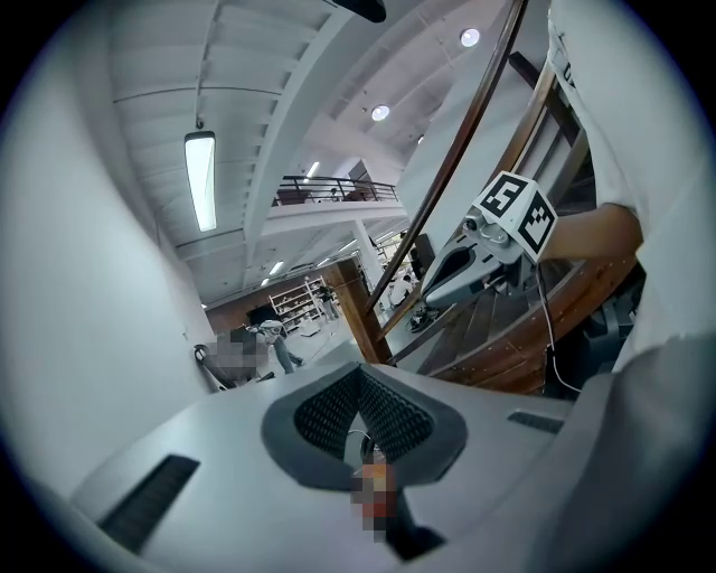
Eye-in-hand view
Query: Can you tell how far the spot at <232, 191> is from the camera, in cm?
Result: 151.6 centimetres
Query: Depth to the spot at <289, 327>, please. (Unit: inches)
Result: 236.8 inches
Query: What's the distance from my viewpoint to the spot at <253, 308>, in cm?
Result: 579.8 centimetres
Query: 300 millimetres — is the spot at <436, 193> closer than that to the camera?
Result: No
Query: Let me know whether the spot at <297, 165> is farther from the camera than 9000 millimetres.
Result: No
